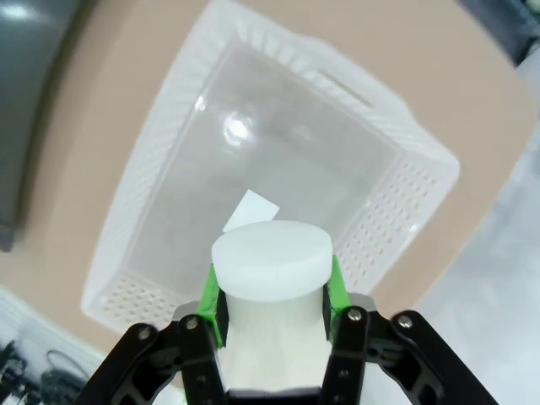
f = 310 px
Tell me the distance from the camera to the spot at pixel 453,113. 25.7 centimetres
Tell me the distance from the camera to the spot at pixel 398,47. 23.4 centimetres
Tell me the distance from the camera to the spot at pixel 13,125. 23.9 centimetres
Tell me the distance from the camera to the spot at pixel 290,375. 11.6 centimetres
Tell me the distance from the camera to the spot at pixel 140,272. 31.2 centimetres
